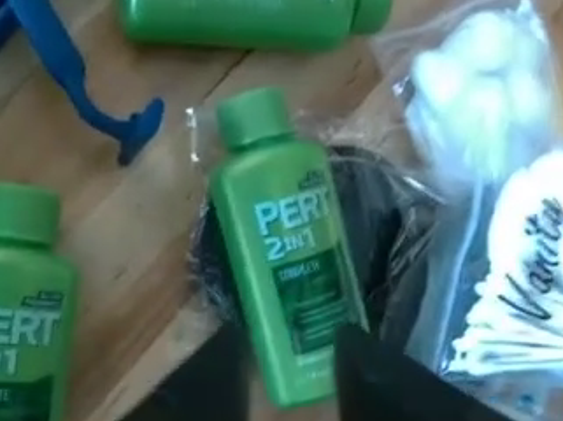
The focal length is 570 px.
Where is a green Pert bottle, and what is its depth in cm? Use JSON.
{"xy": [272, 188], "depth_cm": 17.4}
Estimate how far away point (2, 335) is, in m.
0.151
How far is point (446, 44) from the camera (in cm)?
23.7
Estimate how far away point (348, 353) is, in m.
0.090
